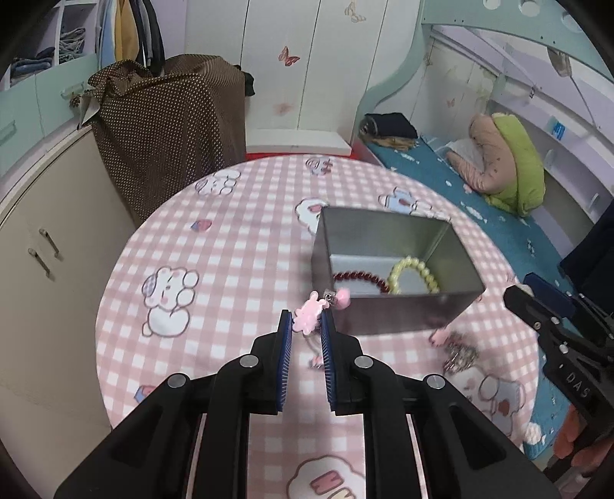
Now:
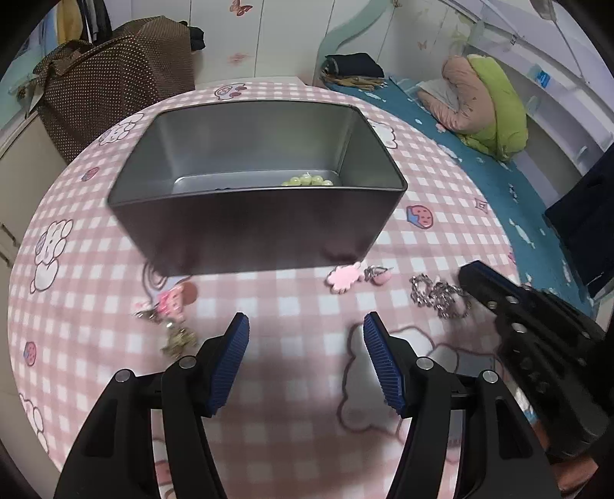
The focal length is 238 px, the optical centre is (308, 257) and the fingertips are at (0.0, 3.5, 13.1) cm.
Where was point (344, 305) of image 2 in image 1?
[440, 353]
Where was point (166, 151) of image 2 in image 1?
[327, 237]
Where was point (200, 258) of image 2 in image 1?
[352, 324]
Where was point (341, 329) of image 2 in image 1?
[440, 368]
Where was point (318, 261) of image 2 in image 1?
[424, 326]
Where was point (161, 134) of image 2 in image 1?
[323, 225]
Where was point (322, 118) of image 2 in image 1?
[426, 227]
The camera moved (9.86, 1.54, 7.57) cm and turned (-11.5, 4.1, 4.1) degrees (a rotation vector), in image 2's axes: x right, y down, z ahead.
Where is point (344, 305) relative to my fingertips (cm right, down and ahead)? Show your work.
In image 1: (440, 353)
Lens distortion: too large to triangulate
Depth by eye: about 14.3 cm
Right of the camera = (x - centre x) * depth / focal length = (344 - 308) * 14.3 / 238 = 2.2 cm
Down from the camera = (y - centre y) * depth / focal length = (305 - 257) * 14.3 / 238 = 2.9 cm
From the fingertips = (right, down, depth) - fingertips = (2.2, 2.9, 14.3) - (0.0, 3.5, 13.1) = (2.2, -0.6, 1.2) cm
Between the fingers? maybe
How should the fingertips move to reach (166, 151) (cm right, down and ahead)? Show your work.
In image 1: (327, 237)
Lens distortion: too large to triangulate
Depth by eye: about 14.5 cm
Right of the camera: about -10.8 cm
Down from the camera: about -8.1 cm
From the fingertips = (right, down, depth) - fingertips = (-10.8, -8.1, 14.5) - (0.0, 3.5, 13.1) = (-10.8, -11.6, 1.4) cm
Between the fingers? no
